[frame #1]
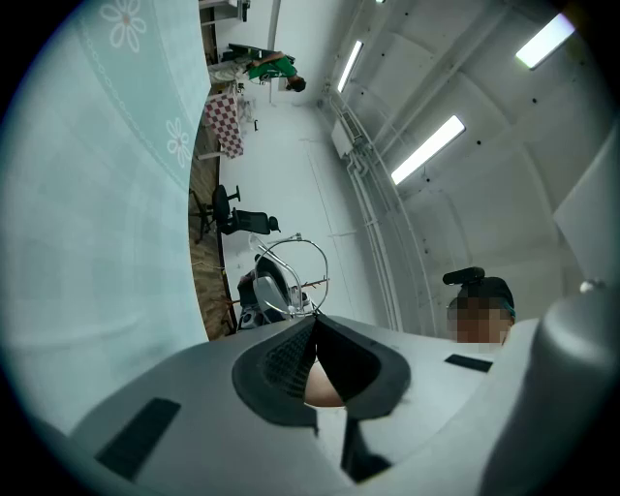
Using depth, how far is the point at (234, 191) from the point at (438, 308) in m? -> 4.32
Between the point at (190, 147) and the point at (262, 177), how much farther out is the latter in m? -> 2.21
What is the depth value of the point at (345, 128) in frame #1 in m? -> 2.62
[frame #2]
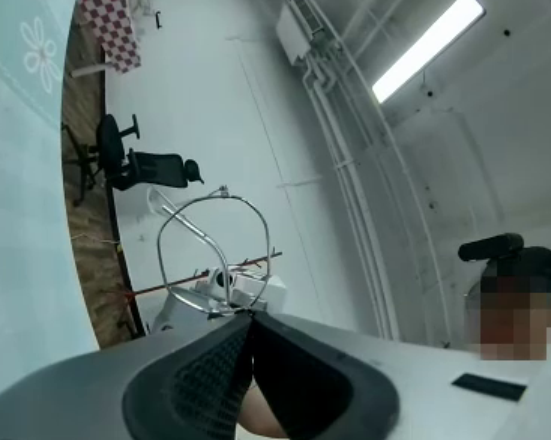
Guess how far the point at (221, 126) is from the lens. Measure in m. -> 2.49
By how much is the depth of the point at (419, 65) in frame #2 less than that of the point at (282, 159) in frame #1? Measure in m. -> 1.30
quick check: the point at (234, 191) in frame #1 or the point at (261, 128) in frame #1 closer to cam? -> point at (234, 191) in frame #1
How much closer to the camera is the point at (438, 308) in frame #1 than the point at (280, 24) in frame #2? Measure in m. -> 0.60
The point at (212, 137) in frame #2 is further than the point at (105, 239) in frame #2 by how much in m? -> 0.63
